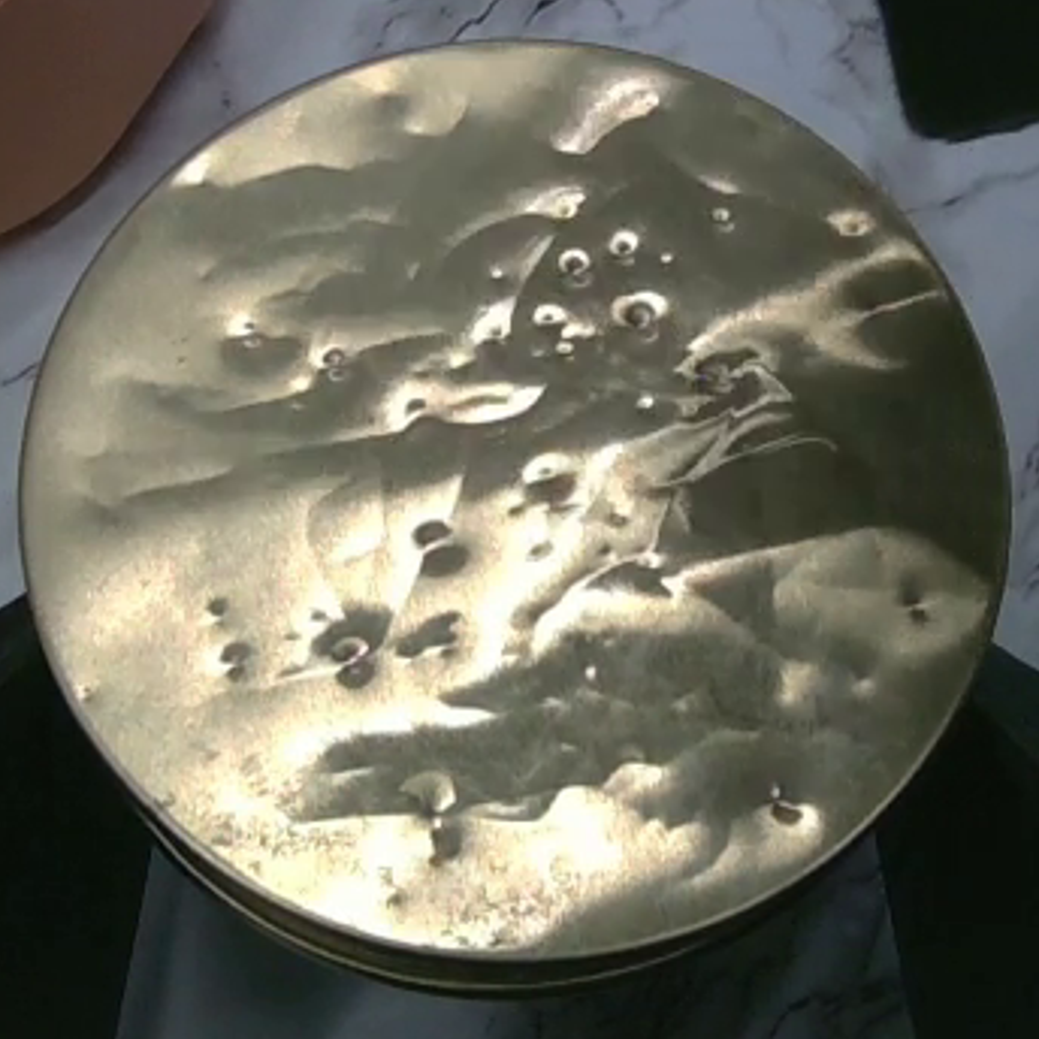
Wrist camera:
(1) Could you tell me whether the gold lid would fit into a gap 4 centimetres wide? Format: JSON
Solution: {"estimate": false}
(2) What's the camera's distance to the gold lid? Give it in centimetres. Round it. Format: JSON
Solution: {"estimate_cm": 10}
